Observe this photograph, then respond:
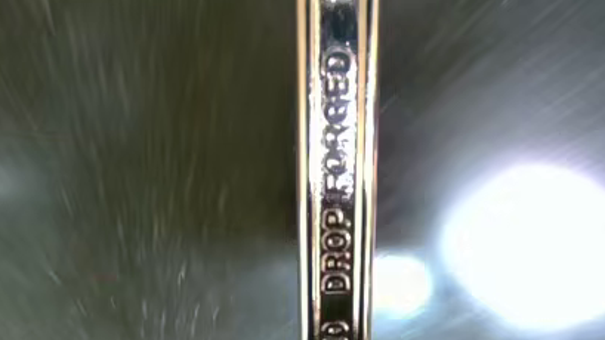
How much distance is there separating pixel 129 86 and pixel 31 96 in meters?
0.025

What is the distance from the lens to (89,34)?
0.116m

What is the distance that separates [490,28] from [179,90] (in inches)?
2.88

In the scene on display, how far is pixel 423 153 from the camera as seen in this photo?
0.385ft

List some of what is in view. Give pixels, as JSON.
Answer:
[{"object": "wrench shaft", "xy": [335, 163]}]

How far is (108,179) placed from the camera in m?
0.126

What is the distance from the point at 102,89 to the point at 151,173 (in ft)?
0.076

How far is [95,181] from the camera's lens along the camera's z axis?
12.6 centimetres

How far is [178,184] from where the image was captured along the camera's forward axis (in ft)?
0.408

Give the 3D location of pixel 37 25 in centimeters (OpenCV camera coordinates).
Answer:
(-6.2, -3.4, 11.7)

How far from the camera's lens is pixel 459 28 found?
109 mm

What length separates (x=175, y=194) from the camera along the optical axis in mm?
125

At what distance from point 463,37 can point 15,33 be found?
105 millimetres

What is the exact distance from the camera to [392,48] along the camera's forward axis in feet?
0.364

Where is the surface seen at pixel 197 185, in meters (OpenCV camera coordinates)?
(-0.027, 0.004, 0.124)
